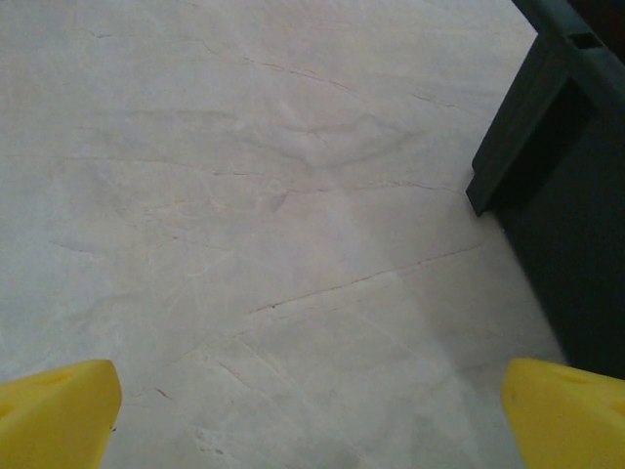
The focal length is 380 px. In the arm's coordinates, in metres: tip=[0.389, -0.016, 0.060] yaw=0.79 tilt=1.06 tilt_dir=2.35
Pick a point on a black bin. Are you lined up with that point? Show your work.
Black bin: pixel (566, 186)
Spot straight below the gripper: (307, 413)
Error right in the picture ~ 0.082 m
Error up in the picture ~ 0.057 m
Picture right, in the arm's axes = (cos(yaw), sin(yaw)) = (cos(0.79), sin(0.79)) = (0.704, 0.710)
Picture up, in the arm's axes = (-sin(yaw), cos(yaw)) = (-0.710, 0.704)
Move = error right * picture right + error up * picture up = 0.082 * (0.704, 0.710) + 0.057 * (-0.710, 0.704) = (0.017, 0.098) m
Goal = tip + move = (0.389, -0.016) + (0.017, 0.098) = (0.406, 0.082) m
Distance to move = sqrt(0.017**2 + 0.098**2) = 0.099 m
Lined up (within 0.02 m)? 0.099 >= 0.02, so no
